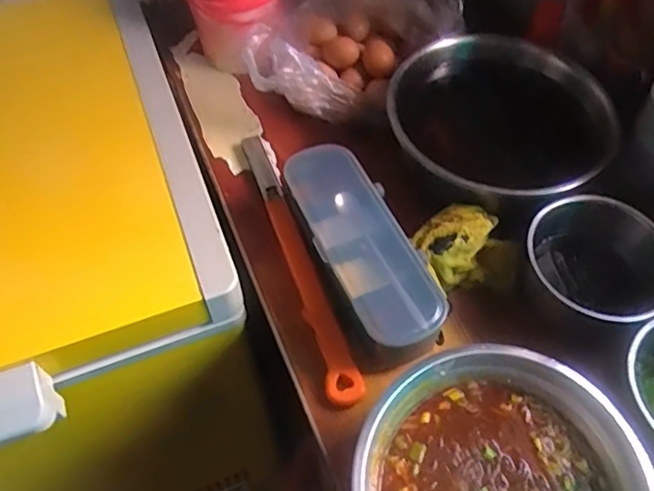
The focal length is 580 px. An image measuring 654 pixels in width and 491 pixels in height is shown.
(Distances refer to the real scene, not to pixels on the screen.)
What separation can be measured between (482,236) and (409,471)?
0.259 meters

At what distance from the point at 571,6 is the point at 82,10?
76.7cm

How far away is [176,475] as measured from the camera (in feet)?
3.873

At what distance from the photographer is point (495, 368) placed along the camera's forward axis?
1.787 feet

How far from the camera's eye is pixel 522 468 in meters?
0.510

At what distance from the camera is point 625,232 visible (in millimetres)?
583

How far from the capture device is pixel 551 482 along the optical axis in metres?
0.504

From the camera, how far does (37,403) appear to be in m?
0.563

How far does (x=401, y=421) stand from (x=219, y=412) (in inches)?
28.31

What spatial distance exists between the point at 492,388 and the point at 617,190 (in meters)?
0.314

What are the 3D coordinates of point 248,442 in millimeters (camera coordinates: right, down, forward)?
(-159, 404, 1199)

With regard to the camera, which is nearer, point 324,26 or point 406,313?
point 406,313

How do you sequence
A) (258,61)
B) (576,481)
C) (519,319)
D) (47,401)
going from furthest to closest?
(258,61) → (519,319) → (47,401) → (576,481)

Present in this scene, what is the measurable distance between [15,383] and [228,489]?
712mm

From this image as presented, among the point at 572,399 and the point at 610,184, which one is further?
the point at 610,184

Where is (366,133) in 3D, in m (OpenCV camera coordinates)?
(0.057, -0.158, 0.813)

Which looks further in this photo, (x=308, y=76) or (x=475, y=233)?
(x=308, y=76)

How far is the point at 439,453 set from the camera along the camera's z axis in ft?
1.711

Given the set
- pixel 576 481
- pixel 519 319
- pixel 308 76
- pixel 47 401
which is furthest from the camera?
pixel 308 76

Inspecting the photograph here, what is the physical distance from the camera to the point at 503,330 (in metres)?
0.661

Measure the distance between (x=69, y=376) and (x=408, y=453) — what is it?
13.93 inches

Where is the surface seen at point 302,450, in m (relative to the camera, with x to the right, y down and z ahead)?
(-0.043, 0.374, 1.057)

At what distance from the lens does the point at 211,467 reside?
3.934 ft
